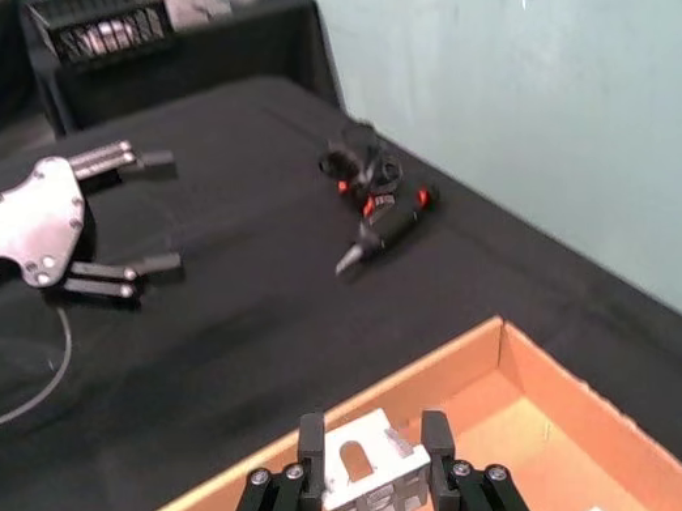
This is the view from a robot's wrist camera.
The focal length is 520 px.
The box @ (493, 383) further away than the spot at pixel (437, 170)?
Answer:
no
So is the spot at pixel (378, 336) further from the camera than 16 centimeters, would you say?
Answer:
yes
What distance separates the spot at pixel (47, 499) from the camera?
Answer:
27.6 centimeters
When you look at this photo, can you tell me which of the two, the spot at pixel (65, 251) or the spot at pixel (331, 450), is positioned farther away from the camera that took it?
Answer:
the spot at pixel (65, 251)
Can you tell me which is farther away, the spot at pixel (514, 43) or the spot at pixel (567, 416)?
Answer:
the spot at pixel (514, 43)
